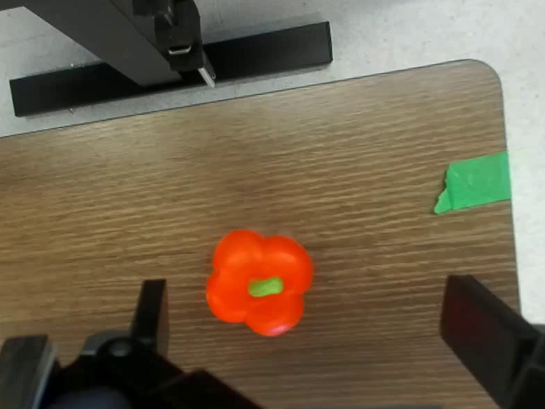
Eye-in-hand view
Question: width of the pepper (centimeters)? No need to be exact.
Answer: 4

